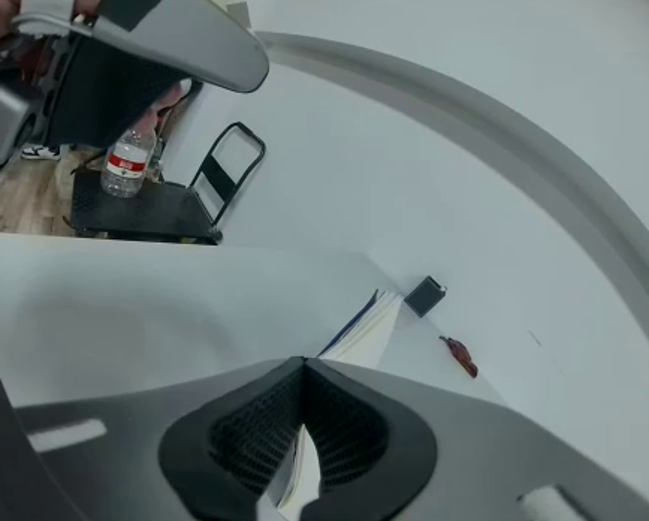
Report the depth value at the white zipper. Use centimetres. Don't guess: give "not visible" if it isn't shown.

not visible

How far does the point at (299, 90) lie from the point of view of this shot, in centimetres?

170 cm

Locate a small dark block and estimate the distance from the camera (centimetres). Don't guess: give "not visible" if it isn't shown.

(423, 295), 102 cm

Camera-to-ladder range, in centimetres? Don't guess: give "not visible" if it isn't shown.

not visible

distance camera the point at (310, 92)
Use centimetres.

163 cm

